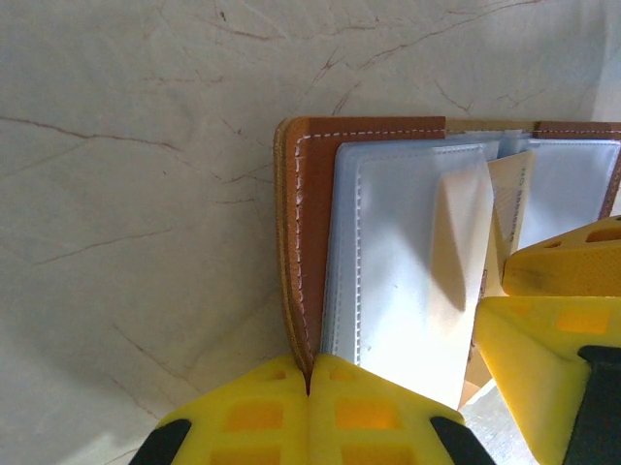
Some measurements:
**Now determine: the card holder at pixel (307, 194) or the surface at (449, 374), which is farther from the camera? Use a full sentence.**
Checking the card holder at pixel (307, 194) against the surface at (449, 374), the farther from the camera turns out to be the surface at (449, 374).

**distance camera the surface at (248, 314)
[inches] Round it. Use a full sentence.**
From the lens, the surface at (248, 314) is about 4 in away.

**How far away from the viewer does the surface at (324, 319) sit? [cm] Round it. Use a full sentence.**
From the lens, the surface at (324, 319) is about 9 cm away.

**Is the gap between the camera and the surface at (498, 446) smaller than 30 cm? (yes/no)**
Yes.

